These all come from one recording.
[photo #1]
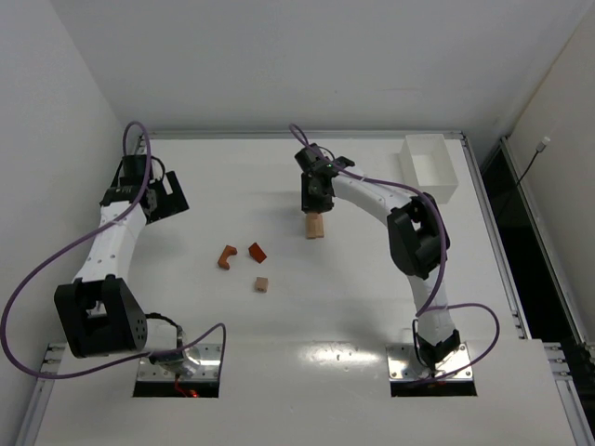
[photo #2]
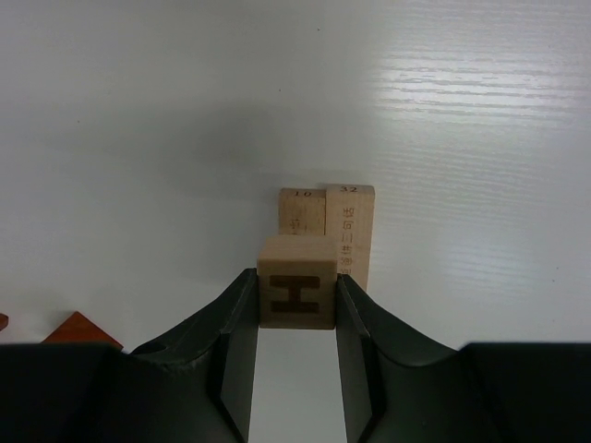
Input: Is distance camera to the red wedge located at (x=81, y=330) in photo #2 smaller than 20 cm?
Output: No.
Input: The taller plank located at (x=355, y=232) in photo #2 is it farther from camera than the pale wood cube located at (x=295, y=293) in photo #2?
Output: Yes.
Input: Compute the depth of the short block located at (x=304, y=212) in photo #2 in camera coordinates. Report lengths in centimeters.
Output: 18.8
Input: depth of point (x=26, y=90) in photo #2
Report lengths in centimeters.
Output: 19.1
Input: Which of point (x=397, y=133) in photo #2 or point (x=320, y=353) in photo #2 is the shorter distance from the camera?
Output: point (x=397, y=133) in photo #2
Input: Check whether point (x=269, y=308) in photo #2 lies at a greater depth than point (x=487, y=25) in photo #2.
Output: No.
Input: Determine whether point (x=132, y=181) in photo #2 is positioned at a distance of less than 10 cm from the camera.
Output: No.
